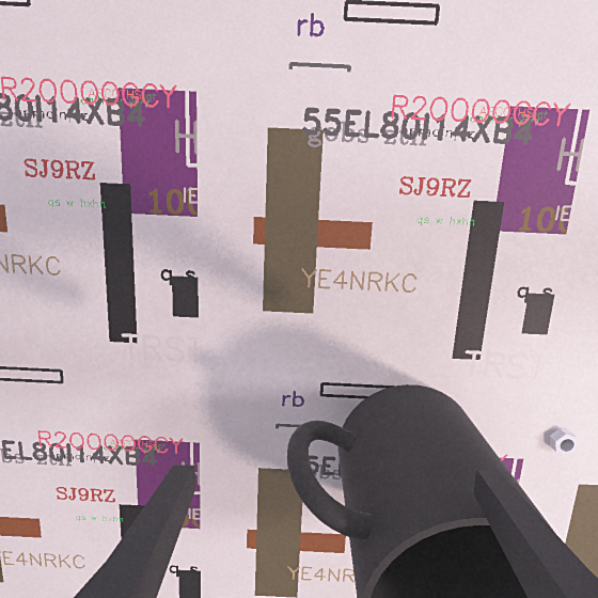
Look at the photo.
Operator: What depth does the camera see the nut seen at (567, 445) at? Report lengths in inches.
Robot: 10.0
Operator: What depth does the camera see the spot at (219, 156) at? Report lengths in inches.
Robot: 8.7
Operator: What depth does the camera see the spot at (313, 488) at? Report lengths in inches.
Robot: 6.7
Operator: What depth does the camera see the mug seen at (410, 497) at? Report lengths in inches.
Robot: 6.4
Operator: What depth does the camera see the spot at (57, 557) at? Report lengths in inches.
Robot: 11.1
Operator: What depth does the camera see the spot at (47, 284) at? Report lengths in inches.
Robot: 9.4
